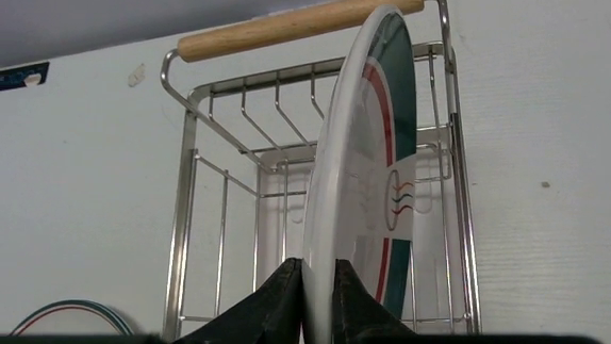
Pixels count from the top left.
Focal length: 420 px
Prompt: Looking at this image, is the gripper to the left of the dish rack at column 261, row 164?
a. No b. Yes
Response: a

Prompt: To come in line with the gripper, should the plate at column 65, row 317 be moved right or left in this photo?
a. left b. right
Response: b

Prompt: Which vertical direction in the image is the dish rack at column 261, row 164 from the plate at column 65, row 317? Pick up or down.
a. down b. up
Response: b

